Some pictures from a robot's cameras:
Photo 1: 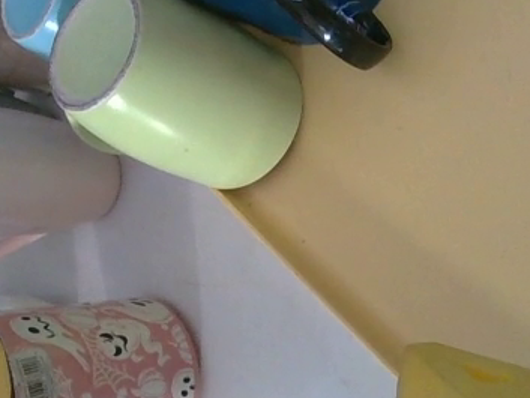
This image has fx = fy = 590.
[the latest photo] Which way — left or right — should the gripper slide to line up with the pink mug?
Left.

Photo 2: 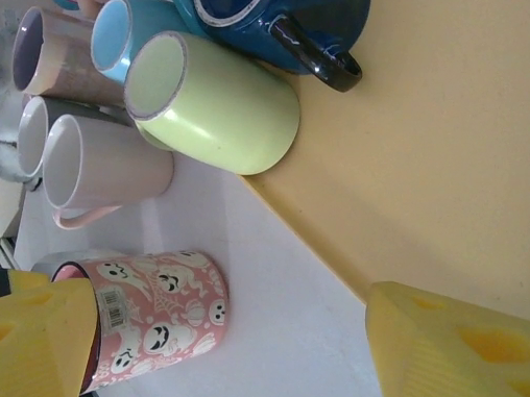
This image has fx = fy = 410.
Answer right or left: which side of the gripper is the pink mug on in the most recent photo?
Left.

